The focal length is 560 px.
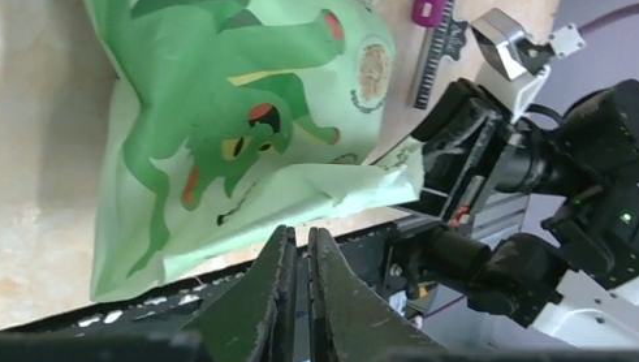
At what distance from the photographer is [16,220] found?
28.9 centimetres

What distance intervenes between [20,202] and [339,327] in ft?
0.868

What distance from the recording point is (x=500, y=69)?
40.9 cm

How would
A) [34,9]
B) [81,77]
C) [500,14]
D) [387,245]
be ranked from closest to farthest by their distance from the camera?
[34,9]
[81,77]
[500,14]
[387,245]

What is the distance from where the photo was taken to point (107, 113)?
31.0 centimetres

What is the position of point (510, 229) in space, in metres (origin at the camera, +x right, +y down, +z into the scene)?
(0.285, 0.072, 0.849)

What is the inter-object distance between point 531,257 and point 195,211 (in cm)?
39.7

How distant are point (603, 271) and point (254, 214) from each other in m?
0.323

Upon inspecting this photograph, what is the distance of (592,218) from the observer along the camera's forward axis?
450mm

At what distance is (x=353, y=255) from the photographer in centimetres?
55.5

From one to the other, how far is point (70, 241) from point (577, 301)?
460mm

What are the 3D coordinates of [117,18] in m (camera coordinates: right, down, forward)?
(-0.085, -0.068, 0.232)

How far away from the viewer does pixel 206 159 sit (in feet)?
0.991

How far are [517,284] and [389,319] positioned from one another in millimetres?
522

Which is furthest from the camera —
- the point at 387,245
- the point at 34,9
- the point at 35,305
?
the point at 387,245

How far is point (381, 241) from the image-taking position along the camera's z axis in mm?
592

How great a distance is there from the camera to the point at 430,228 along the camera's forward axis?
2.146 feet

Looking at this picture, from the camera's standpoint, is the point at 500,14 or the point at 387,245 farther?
the point at 387,245

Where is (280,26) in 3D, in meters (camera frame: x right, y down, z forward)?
(-0.021, -0.081, 0.291)

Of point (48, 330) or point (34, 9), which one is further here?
point (48, 330)

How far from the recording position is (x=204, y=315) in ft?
0.288

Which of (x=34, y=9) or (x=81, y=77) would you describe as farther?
(x=81, y=77)

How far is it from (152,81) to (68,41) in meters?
0.071
